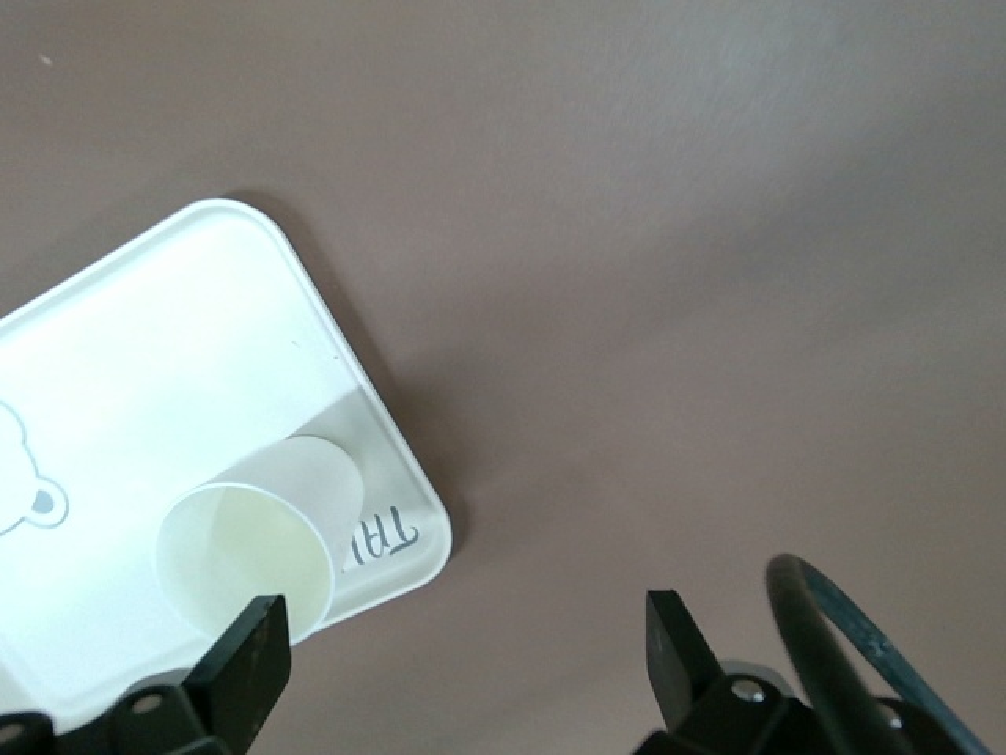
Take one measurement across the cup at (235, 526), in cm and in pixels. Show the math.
Actual size ≈ 7.1 cm
Edge pixels: (172, 506), (342, 562)
Size in the image = √((342 - 172)² + (562 - 506)²) = 179 px
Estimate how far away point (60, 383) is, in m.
0.314
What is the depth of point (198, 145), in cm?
28.3
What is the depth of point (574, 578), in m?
0.330
